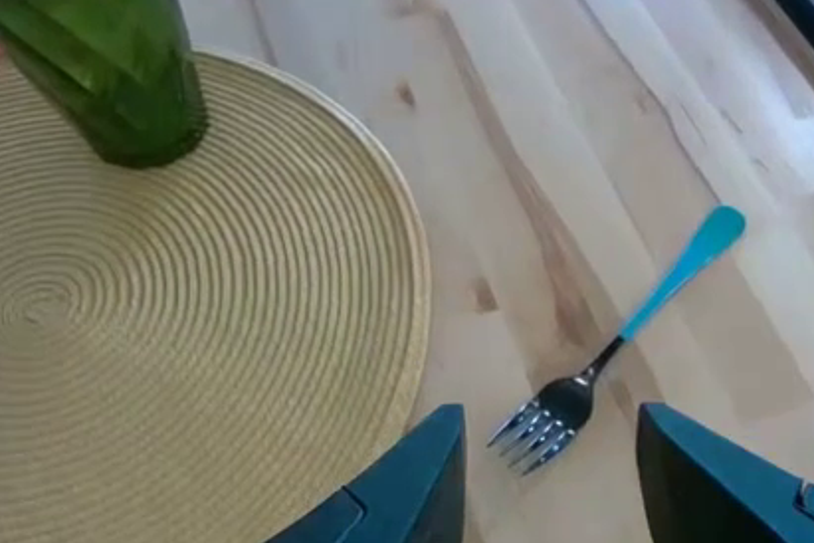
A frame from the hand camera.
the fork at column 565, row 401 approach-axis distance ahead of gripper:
174mm.
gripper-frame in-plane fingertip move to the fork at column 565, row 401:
Right 17mm, then down 81mm.
